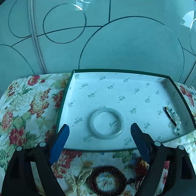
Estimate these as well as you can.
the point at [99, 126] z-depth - 18 cm
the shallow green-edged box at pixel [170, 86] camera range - 25 cm
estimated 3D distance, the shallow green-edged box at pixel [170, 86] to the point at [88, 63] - 31 cm
